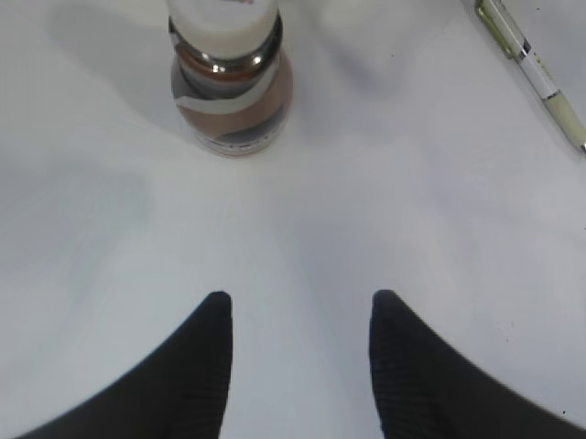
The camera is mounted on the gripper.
Pick the nearer of the surface at (178,49) and the surface at (561,106). Answer in a sentence.
The surface at (178,49) is closer to the camera.
Does the camera see the surface at (439,413) from a shorter distance than the surface at (255,313)? Write 1 for yes and 0 for no.
1
How far from the camera would you say the surface at (550,340) is, in inches? Answer in a sentence.
The camera is 12.1 inches from the surface at (550,340).
What's the z-distance of the surface at (456,67) from the camera, in inches? Tell me briefly.
Close to 12.0 inches.
Where along the depth axis is the surface at (343,90), counting from the camera, in inches? Answer in a sentence.
It's about 11.7 inches away.
